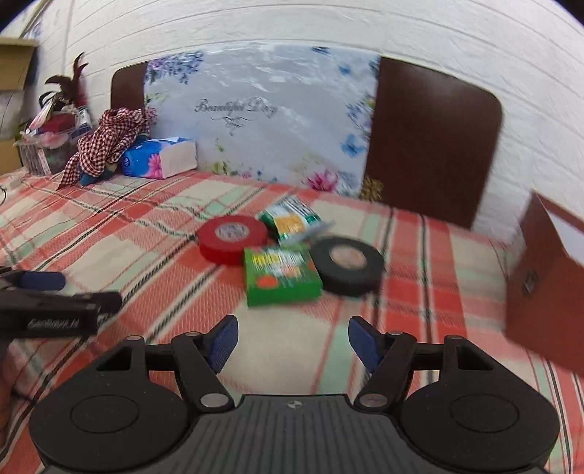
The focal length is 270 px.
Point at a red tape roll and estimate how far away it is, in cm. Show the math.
Location: (223, 237)
Edges: (198, 240), (267, 240)
Size in the image = 267 - 198 = 69 px
Actual size: about 7.1 cm
Depth = focal length * actual size / size in the image = 270 * 7.1 / 69 = 27.8 cm
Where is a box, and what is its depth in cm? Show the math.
Location: (278, 275)
Edges: (245, 277), (316, 271)
Size in the image = sqrt((316 - 245)^2 + (277 - 271)^2) = 71 px
Actual size: about 5.9 cm
Depth = focal length * actual size / size in the image = 270 * 5.9 / 71 = 22.4 cm
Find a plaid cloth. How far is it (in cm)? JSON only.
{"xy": [122, 234], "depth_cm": 27.9}
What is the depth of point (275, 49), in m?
0.35
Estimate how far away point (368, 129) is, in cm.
37.9
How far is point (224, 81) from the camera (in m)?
0.40
